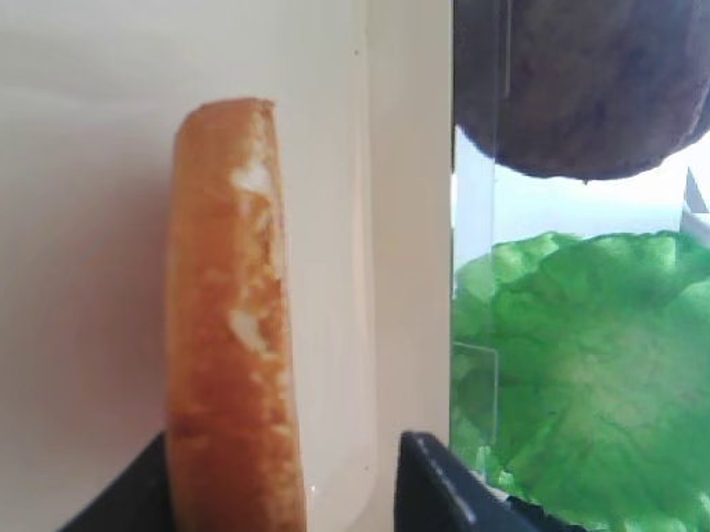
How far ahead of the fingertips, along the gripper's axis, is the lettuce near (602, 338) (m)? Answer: 0.12 m along the approach axis.
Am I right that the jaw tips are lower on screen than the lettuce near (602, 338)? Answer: Yes.
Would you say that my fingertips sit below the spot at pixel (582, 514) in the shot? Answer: No.
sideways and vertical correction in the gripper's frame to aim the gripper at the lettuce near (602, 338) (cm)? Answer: Shift 11 cm right and 3 cm down.
